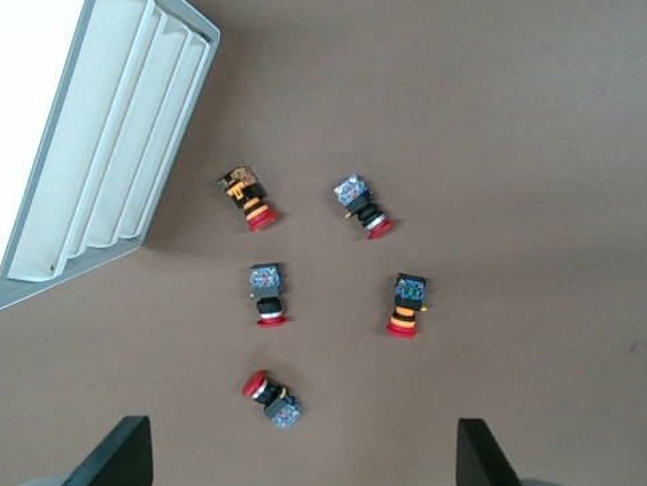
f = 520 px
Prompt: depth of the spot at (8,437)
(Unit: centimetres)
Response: roughly 73.7 centimetres

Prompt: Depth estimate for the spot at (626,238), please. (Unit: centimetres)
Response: roughly 63.4 centimetres

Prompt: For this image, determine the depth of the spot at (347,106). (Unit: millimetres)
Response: roughly 629 millimetres

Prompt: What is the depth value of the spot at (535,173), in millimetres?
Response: roughly 628 millimetres

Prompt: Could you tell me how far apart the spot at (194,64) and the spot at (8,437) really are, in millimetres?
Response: roughly 583 millimetres

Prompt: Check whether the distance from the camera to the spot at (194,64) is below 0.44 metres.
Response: no

